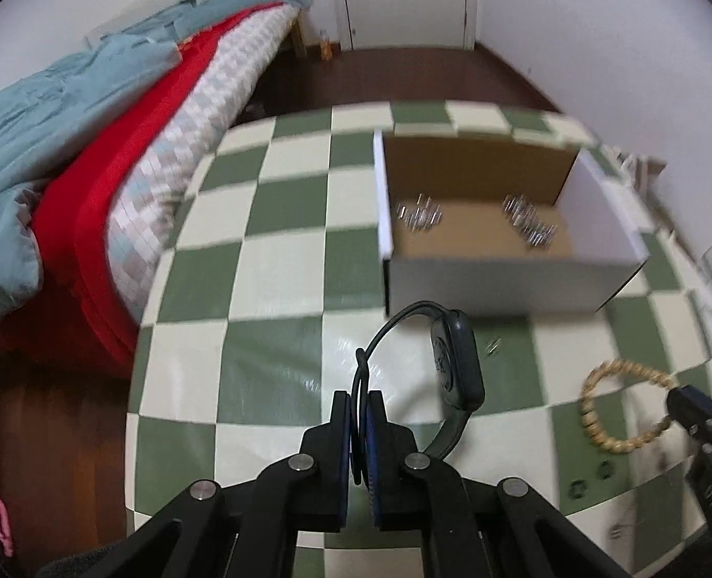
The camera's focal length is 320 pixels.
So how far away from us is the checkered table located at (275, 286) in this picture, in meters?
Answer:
Approximately 0.236 m.
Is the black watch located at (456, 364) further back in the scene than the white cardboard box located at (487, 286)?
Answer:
no
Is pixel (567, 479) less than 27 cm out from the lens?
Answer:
yes
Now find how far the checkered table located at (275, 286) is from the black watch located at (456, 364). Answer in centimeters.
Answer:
Straight line: 16.4 cm.
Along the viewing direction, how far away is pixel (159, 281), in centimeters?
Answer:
About 25.4 cm from the camera.
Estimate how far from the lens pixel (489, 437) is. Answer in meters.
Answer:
Its depth is about 0.166 m.
